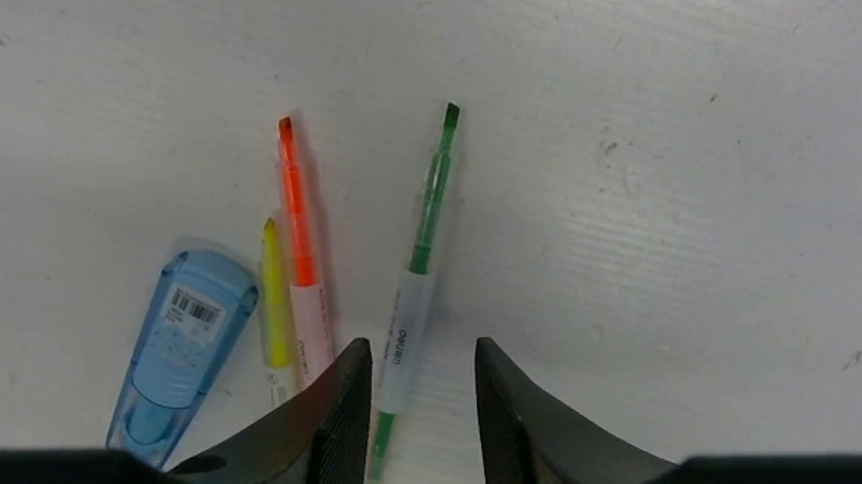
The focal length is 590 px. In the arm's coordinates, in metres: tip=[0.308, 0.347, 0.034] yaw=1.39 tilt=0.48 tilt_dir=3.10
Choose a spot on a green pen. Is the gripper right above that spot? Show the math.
Green pen: at (422, 252)
Spot straight below the gripper: (431, 299)
Gap right in the picture ≈ -0.002 m
Gap up in the picture ≈ 0.016 m
Picture right, in the arm's axes = (cos(yaw), sin(yaw)) = (cos(1.39), sin(1.39)) = (0.180, 0.984)
Picture up, in the arm's axes = (-sin(yaw), cos(yaw)) = (-0.984, 0.180)
Move = gap right · picture right + gap up · picture up = -0.002 · (0.180, 0.984) + 0.016 · (-0.984, 0.180) = (-0.016, 0.001) m
Goal = tip + move = (0.308, 0.347) + (-0.016, 0.001) = (0.292, 0.348) m
Length of the move = √((-0.016)² + 0.001²) = 0.016 m
Lined up (within 0.02 m)? 0.016 < 0.02, so yes
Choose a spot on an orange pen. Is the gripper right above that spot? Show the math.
Orange pen: at (300, 221)
Spot straight below the gripper: (431, 299)
Gap right in the picture ≈ -0.035 m
Gap up in the picture ≈ 0.025 m
Picture right, in the arm's axes = (cos(yaw), sin(yaw)) = (cos(1.39), sin(1.39)) = (0.180, 0.984)
Picture up, in the arm's axes = (-sin(yaw), cos(yaw)) = (-0.984, 0.180)
Move = gap right · picture right + gap up · picture up = -0.035 · (0.180, 0.984) + 0.025 · (-0.984, 0.180) = (-0.031, -0.030) m
Goal = tip + move = (0.308, 0.347) + (-0.031, -0.030) = (0.277, 0.317) m
Length of the move = √((-0.031)² + (-0.030)²) = 0.043 m
Lined up (within 0.02 m)? 0.043 ≥ 0.02, so no
